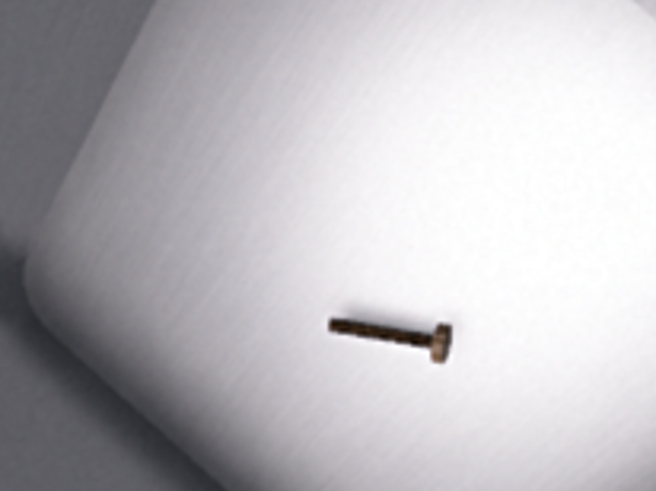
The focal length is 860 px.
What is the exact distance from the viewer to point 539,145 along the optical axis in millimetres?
268

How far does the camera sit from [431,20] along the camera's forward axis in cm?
27.0

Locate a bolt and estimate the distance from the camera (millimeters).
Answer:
(399, 336), 295 millimeters

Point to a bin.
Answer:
[412, 151]

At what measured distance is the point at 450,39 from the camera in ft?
0.88

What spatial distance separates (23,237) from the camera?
1.145 ft

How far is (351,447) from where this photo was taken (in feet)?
1.08
